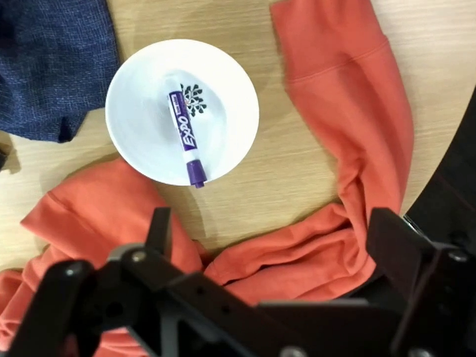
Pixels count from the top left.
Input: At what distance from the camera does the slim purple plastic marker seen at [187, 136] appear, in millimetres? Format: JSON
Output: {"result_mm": 376}
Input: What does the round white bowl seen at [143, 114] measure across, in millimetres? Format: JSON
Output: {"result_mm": 150}
